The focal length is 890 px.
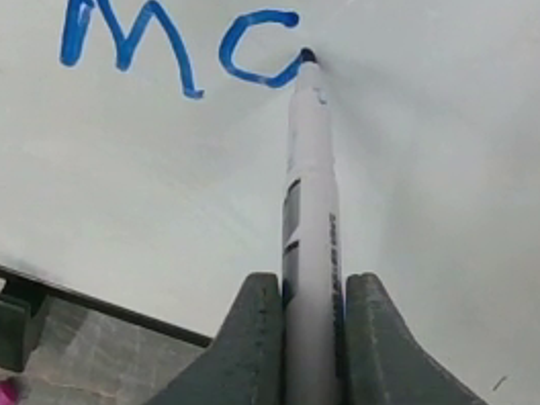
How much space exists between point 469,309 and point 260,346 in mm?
126

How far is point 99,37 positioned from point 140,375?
0.436 feet

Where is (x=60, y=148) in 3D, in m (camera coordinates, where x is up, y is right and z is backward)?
(0.014, -0.052, -0.225)

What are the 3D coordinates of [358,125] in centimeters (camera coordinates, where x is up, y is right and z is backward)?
(1.7, 2.0, -19.1)

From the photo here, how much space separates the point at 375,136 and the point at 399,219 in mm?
25

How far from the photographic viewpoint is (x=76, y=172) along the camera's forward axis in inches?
9.04

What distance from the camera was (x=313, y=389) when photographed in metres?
0.113

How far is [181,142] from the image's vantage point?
0.211 metres

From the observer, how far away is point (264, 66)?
0.187 meters

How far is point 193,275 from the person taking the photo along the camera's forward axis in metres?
0.246

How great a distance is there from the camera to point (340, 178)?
204mm

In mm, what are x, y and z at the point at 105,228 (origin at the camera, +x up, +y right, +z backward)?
(-7, -44, -242)

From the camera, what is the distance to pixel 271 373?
0.334 ft

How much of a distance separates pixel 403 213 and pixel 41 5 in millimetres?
93

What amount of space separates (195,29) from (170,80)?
0.016 meters

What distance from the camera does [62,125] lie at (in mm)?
219

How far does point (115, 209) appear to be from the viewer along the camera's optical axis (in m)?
0.236
